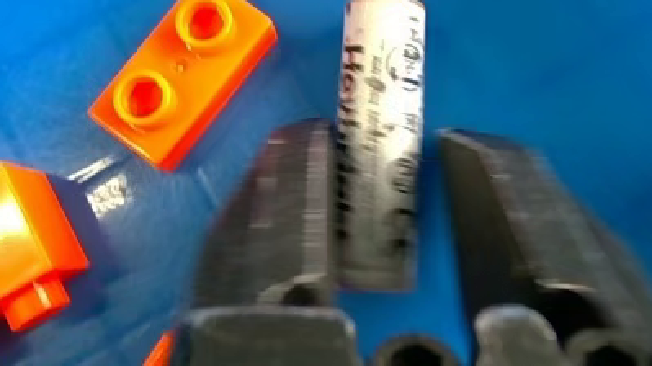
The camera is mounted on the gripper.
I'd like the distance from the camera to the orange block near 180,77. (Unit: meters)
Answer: 0.106 meters.
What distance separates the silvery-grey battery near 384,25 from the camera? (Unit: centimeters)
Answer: 10.5 centimeters.
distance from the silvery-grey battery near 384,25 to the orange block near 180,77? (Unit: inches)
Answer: 1.4 inches.
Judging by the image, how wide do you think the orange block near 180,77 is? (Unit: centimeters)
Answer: 1.7 centimeters.
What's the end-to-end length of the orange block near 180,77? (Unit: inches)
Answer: 1.2 inches.
